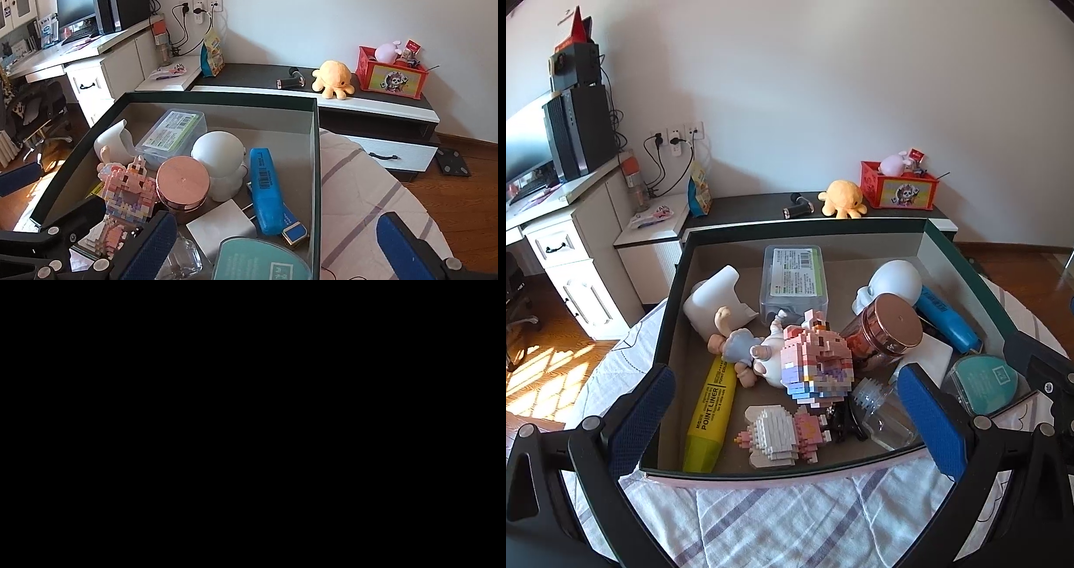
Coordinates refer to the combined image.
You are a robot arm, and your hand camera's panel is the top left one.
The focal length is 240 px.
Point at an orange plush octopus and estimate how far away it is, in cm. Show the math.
Pixel: (334, 79)
Opposite edges: (314, 79), (351, 79)
Size in the image = 351 - 314 = 37 px
True size ≈ 16.0 cm
Distance from the camera = focal length · true size / size in the image = 240 · 16.0 / 37 = 103.8 cm
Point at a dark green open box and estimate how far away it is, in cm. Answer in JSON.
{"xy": [316, 191], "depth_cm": 18.6}
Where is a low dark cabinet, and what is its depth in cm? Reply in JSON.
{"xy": [376, 104], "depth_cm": 96.9}
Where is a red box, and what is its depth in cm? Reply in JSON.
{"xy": [392, 73], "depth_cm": 97.2}
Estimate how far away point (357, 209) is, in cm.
22.6
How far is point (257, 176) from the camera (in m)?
0.220
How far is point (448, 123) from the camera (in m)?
1.295
